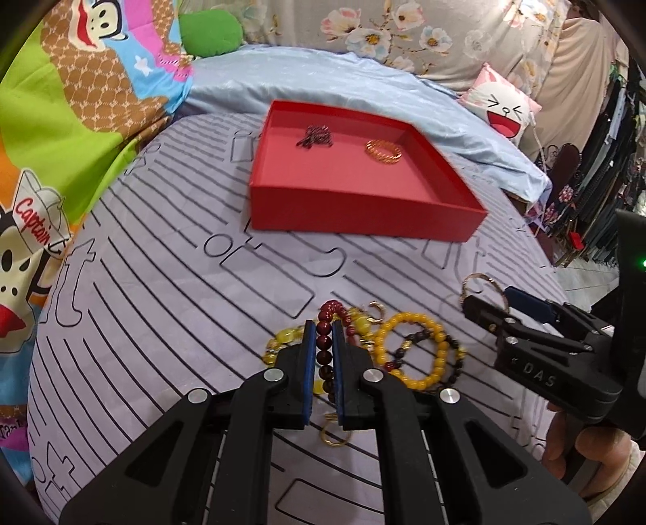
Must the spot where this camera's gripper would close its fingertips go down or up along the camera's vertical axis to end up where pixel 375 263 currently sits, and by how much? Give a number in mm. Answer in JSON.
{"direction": "up", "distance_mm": 33}

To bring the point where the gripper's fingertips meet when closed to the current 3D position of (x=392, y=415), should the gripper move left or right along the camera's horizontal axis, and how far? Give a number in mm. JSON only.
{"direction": "right", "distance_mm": 18}

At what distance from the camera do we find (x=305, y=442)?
0.123 metres

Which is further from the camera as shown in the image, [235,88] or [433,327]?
[235,88]

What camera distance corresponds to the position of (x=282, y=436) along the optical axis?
123mm

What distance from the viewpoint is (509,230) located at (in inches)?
12.13

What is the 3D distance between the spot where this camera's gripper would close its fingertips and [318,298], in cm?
5.8

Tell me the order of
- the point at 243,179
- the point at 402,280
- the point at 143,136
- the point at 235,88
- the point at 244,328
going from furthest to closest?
the point at 235,88 → the point at 143,136 → the point at 243,179 → the point at 402,280 → the point at 244,328

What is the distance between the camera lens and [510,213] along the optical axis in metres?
0.348

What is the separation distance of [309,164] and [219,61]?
72.0 cm

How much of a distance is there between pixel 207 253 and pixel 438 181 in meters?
0.300

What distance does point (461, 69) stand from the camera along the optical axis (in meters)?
0.863

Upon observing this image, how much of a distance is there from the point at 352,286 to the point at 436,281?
0.286ft

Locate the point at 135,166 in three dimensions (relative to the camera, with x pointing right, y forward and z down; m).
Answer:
(-0.255, 0.247, -0.130)

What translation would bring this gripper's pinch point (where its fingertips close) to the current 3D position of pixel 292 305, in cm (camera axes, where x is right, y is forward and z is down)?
(-2.2, 4.9, -0.3)

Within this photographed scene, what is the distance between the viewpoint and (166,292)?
16.3 cm

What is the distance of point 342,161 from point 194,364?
0.295 meters

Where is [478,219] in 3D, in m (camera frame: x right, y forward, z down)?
(0.166, 0.226, -0.046)

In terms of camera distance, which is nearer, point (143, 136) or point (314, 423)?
point (314, 423)

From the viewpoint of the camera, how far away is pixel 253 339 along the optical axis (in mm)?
158

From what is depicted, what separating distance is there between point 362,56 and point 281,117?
103.2 centimetres

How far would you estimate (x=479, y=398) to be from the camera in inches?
6.04

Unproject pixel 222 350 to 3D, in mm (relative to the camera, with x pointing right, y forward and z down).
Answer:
(-68, 149, 59)

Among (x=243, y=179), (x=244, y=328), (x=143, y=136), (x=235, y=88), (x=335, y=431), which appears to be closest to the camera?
(x=335, y=431)

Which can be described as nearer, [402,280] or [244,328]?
[244,328]

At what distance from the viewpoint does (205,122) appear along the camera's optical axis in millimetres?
342

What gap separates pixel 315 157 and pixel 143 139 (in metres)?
0.297
